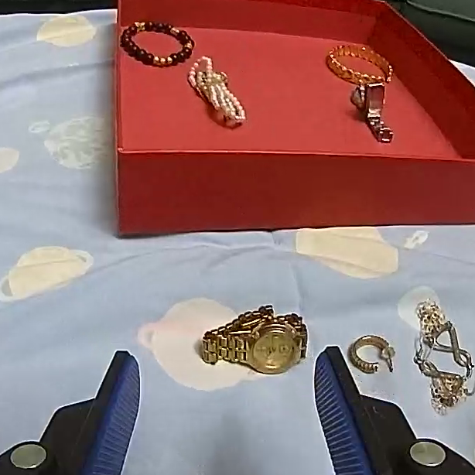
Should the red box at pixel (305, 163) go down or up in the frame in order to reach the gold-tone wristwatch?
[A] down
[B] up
A
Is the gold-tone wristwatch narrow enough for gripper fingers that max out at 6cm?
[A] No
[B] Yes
B
